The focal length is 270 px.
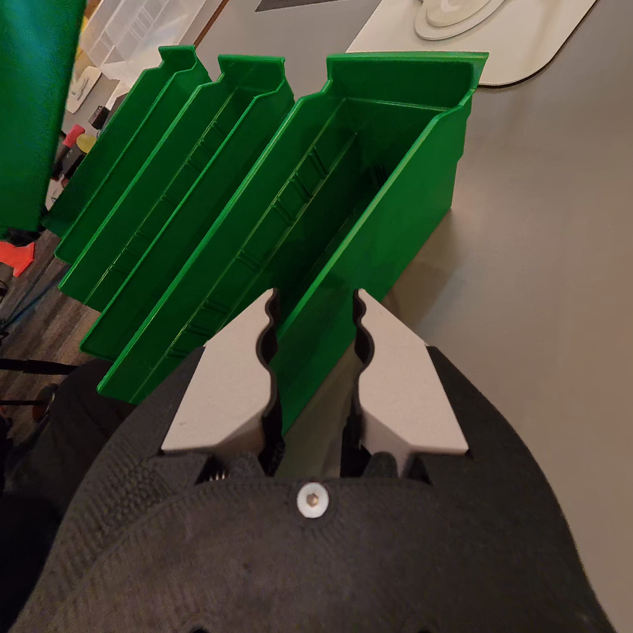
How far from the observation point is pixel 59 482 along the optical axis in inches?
13.06

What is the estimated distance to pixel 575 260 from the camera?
0.556 ft

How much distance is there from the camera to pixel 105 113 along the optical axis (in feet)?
2.161

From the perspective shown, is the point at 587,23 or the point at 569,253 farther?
the point at 587,23

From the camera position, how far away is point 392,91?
0.537 ft

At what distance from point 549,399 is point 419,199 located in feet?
0.462

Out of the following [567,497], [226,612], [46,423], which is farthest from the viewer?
[46,423]

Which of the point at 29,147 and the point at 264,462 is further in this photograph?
the point at 29,147

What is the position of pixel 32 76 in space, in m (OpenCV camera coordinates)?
(-0.261, -0.220, 0.244)

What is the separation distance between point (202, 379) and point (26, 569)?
0.386 meters

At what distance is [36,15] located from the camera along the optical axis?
22.4 cm

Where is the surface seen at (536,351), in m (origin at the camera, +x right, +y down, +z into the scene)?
(0.137, 0.022, 0.165)

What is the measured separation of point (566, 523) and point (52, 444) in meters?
0.533

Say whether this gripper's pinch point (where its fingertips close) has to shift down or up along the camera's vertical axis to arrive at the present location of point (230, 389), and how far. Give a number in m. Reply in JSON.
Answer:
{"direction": "down", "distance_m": 0.036}

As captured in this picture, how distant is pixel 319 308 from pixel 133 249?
24.4 cm

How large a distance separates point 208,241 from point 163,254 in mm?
78

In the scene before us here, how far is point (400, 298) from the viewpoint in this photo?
0.701ft

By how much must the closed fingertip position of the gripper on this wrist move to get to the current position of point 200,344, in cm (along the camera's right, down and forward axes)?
(-8.9, 3.6, 5.1)

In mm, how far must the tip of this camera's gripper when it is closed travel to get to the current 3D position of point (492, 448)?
109

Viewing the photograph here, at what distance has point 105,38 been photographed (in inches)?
25.44

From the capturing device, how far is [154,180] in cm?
26.7

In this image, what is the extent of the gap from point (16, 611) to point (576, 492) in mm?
449

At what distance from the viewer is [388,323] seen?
0.344 feet

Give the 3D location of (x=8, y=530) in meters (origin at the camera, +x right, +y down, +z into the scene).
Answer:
(-0.331, 0.230, 0.285)

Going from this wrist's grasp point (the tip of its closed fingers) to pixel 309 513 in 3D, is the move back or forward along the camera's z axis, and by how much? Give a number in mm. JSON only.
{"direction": "back", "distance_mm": 103}

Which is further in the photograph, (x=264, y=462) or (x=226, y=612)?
(x=264, y=462)

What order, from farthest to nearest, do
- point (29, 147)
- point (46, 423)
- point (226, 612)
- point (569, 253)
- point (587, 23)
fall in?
point (46, 423), point (29, 147), point (587, 23), point (569, 253), point (226, 612)
